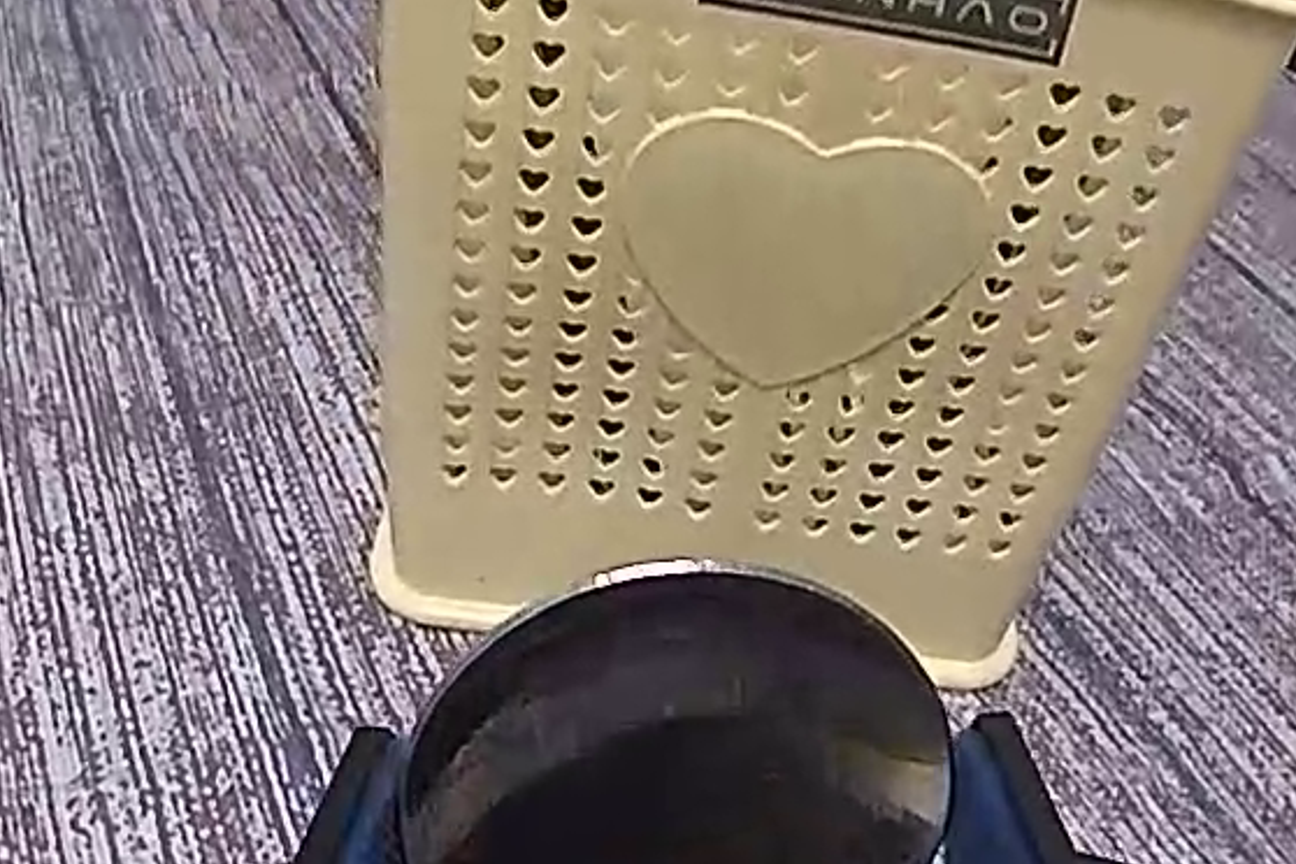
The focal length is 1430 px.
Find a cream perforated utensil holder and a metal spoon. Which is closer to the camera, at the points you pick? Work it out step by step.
Cream perforated utensil holder: at (800, 198), depth ≈ 21.3 cm
Metal spoon: at (672, 795), depth ≈ 10.7 cm
Depths: 10.7 < 21.3
Closer: metal spoon
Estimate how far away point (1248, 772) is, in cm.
27.5
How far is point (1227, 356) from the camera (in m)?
0.399
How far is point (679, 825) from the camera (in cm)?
10.7
